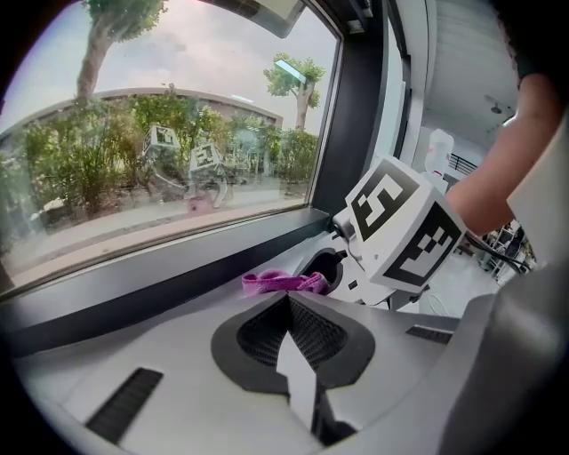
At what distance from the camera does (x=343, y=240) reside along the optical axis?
152 millimetres

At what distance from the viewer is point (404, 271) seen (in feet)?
0.210

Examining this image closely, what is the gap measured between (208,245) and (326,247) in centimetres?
16.5

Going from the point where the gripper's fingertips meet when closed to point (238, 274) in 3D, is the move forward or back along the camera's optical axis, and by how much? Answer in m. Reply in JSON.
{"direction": "forward", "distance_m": 0.089}

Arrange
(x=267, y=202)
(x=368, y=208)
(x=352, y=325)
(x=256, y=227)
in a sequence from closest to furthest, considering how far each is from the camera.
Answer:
1. (x=352, y=325)
2. (x=368, y=208)
3. (x=256, y=227)
4. (x=267, y=202)

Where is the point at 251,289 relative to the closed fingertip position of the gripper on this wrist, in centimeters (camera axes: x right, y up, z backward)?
(-4.4, -1.3, -2.2)

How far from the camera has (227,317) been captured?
0.199 feet

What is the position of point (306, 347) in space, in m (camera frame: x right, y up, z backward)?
(0.015, -0.087, -0.076)

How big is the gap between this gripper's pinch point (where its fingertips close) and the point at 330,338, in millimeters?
55

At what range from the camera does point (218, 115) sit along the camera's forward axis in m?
0.160

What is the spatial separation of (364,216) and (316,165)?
1.061ft

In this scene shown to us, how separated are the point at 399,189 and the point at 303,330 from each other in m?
0.111

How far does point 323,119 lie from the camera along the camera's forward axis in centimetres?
30.9

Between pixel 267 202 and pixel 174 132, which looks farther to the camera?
pixel 267 202

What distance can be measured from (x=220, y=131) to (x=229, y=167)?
0.063 meters

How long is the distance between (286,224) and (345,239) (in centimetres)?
16.2

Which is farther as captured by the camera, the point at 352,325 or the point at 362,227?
the point at 362,227

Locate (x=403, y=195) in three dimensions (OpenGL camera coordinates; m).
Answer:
(0.068, 0.018, -0.062)

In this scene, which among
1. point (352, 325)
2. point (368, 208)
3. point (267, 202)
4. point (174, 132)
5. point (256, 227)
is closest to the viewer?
point (352, 325)

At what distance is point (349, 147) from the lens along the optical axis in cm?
29.4

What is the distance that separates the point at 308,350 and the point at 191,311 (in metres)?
0.150

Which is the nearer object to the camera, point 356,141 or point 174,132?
point 174,132

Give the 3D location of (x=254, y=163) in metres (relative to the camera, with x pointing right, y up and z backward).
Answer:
(-0.061, 0.123, -0.247)

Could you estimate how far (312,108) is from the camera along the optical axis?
27.3 centimetres

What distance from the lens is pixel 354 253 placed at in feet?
0.380

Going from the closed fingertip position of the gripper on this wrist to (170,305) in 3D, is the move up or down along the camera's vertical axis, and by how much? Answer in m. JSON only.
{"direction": "down", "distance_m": 0.047}

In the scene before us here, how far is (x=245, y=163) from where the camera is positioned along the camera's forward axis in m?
0.232
